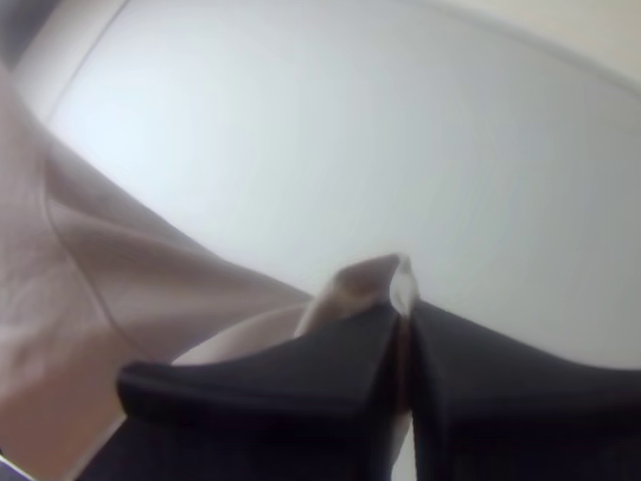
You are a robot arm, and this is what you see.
Prompt: Figure out whether the spot at pixel [153, 153] or the spot at pixel [559, 128] is nearer the camera. Use a full sentence.
Response: Of the spot at pixel [559, 128] and the spot at pixel [153, 153], the camera is closer to the spot at pixel [559, 128].

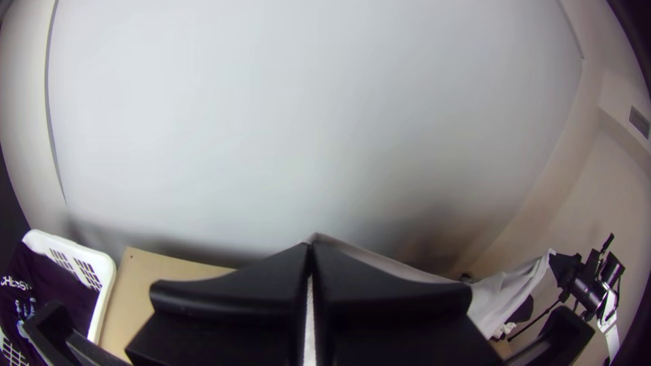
Prompt: Figure out whether the spot at pixel [322, 80] or the spot at pixel [262, 207] is nearer the camera. Use a full sentence.
Response: Of the spot at pixel [262, 207] and the spot at pixel [322, 80], the camera is closer to the spot at pixel [322, 80].

